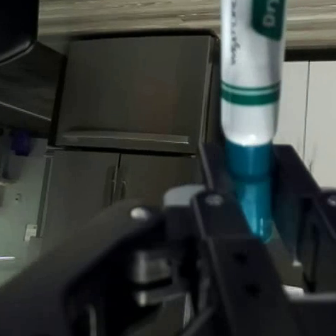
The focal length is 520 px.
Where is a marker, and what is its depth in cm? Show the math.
Pixel: (256, 7)
Endpoints: (221, 53), (282, 53)
Size in pixels = 282 - 221 = 61 px
Real size: about 1.6 cm
Distance = focal length * real size / size in pixels = 520 * 1.6 / 61 = 13.6 cm
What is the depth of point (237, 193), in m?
0.153
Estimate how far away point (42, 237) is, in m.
3.081
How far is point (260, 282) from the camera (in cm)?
9.1
